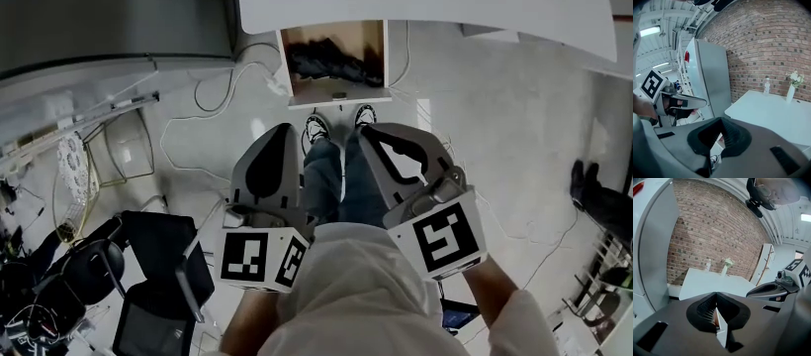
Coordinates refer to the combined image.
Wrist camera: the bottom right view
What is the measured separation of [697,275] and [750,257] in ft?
4.307

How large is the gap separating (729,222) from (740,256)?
28.50 inches

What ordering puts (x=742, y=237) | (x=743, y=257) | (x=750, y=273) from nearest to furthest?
(x=742, y=237)
(x=743, y=257)
(x=750, y=273)

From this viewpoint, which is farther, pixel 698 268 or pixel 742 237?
pixel 742 237

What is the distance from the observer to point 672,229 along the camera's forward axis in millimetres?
395

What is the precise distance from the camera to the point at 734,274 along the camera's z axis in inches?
48.54

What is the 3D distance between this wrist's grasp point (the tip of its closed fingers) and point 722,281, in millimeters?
616

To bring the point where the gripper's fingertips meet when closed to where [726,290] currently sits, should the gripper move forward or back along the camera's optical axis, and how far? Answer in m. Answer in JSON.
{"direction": "forward", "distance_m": 0.428}

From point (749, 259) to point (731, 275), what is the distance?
673mm

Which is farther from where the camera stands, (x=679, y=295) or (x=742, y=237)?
(x=742, y=237)

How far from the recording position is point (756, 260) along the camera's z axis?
149.9 centimetres

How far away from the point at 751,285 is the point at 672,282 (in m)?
1.440

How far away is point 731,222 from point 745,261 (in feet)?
3.054

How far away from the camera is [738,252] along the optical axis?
1064 millimetres

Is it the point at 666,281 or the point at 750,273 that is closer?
the point at 666,281

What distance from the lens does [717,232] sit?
29.44 inches

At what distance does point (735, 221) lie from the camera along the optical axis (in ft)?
2.672

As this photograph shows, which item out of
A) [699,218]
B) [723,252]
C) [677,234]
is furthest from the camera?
[723,252]

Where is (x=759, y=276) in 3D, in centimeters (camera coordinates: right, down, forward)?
(89.8, 23.0, 115.8)

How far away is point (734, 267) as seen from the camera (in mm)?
1147

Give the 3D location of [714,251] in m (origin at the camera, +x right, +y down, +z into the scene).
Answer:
(-0.124, -0.258, 0.828)

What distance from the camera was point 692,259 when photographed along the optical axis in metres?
0.707

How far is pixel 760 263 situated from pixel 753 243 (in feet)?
2.175

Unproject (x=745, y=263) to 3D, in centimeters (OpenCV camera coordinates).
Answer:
(60.2, -9.0, 129.4)

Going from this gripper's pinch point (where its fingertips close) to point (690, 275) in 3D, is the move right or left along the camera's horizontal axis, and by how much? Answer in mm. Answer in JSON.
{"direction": "left", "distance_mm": 351}

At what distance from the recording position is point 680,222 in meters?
0.448

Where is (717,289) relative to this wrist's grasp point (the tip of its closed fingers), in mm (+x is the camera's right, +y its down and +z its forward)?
(-34, 173, 398)
